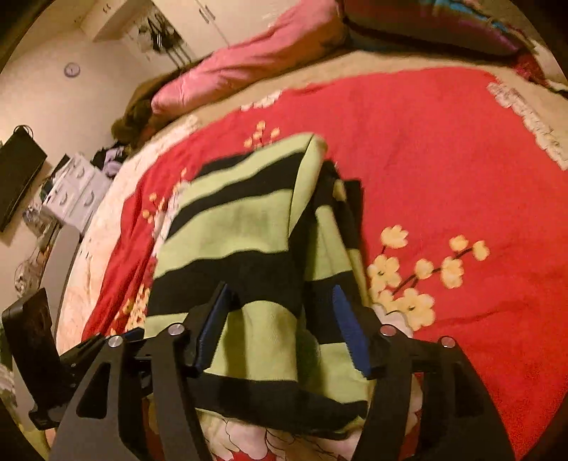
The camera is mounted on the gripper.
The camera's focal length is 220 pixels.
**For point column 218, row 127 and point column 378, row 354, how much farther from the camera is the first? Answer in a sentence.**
The depth gap between point column 378, row 354 and the farther point column 218, row 127 is 35.9 centimetres.

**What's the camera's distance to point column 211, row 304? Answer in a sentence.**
The z-distance from the camera to point column 211, row 304 is 9.5 centimetres.

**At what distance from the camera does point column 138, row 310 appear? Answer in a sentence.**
Relative to the camera, point column 138, row 310 sits at a depth of 25.2 centimetres.

